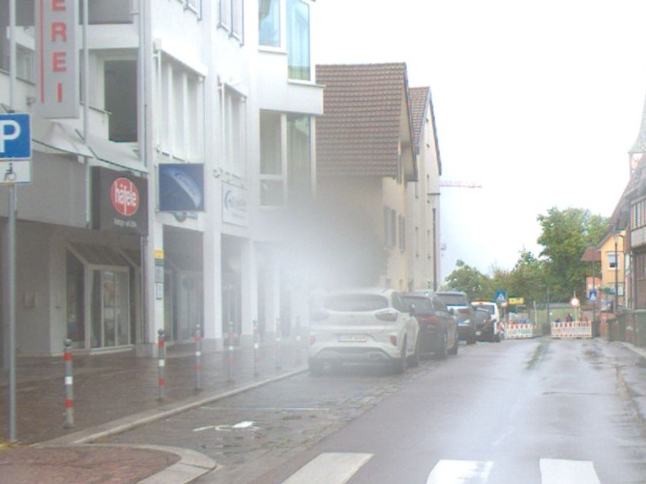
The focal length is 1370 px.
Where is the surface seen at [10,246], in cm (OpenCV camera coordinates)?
(-582, 9, 2654)

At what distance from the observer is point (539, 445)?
13.4 m

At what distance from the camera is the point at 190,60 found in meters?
32.7

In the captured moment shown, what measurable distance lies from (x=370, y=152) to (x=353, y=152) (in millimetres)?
708

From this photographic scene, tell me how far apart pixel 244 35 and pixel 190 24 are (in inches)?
187

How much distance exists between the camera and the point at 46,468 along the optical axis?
1165 cm

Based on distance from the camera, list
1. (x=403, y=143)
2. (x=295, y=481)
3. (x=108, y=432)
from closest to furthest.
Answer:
(x=295, y=481), (x=108, y=432), (x=403, y=143)

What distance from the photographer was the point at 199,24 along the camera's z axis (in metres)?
34.4

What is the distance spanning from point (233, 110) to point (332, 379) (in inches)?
593

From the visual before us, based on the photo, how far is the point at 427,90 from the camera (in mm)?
73227

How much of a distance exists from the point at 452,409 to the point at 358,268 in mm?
30063

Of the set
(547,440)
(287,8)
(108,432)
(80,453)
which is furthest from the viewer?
(287,8)

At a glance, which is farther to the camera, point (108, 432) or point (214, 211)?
point (214, 211)

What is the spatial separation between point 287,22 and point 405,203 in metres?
24.5

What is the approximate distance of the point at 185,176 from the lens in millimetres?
30467

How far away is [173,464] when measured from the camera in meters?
11.7

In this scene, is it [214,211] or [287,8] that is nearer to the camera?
[214,211]

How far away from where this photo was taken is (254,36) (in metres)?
39.1

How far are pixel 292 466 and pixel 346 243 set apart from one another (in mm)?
36202

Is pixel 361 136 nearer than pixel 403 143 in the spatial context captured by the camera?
Yes

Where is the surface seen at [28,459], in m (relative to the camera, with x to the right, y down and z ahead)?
(-2.60, 1.85, 12.46)

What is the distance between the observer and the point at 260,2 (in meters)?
39.2

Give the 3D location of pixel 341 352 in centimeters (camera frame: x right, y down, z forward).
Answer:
(33, 190, 2462)
